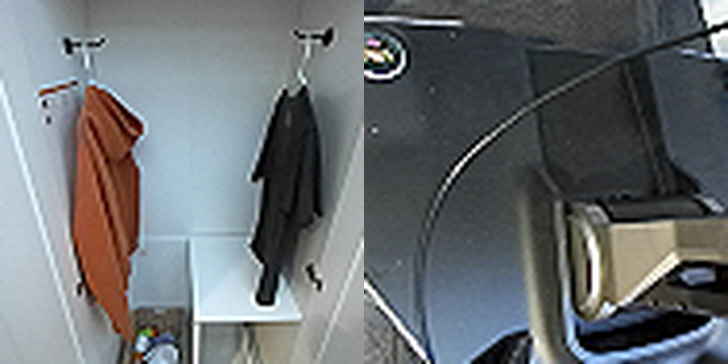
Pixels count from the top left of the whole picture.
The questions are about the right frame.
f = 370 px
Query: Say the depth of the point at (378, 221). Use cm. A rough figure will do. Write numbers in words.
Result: thirty-eight centimetres
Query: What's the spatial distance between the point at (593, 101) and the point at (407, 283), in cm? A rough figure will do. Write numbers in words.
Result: thirty-five centimetres
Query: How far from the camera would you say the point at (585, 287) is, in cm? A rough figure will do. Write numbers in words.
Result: thirty-seven centimetres
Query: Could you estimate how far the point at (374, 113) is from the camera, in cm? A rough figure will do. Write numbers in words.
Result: forty-one centimetres
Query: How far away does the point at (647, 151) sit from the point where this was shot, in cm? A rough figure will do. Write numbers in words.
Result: fifty-five centimetres
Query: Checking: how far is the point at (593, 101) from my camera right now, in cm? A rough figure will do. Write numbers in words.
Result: fifty-five centimetres
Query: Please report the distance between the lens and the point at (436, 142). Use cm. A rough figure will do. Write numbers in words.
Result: forty-two centimetres
